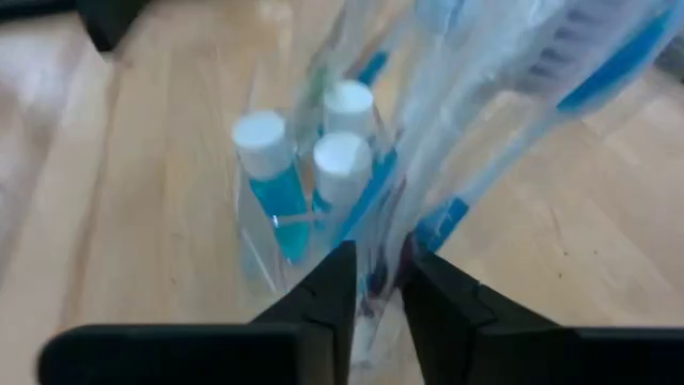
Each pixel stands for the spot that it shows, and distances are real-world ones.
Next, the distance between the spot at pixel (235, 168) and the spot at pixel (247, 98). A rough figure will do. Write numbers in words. three inches
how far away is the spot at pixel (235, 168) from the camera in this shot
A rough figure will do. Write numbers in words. ten inches
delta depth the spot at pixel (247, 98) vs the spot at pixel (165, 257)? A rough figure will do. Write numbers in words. four inches
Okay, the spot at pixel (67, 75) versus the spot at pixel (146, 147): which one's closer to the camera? the spot at pixel (146, 147)
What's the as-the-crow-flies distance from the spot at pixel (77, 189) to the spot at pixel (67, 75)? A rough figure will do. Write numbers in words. seven inches
